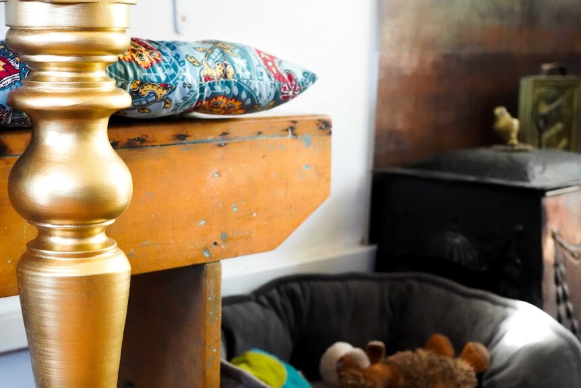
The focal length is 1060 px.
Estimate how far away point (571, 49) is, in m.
1.908
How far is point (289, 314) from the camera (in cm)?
145.9
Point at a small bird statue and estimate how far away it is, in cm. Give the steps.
Pixel: (505, 126)
Endpoints: (497, 106), (513, 146)
Span in pixels = √((513 − 497)² + (146 − 106)²) = 43 px
Physical span ≈ 6.5 cm
Depth = focal length × physical span / span in pixels = 1060 × 6.5 / 43 = 160.2 cm
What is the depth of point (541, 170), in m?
1.462
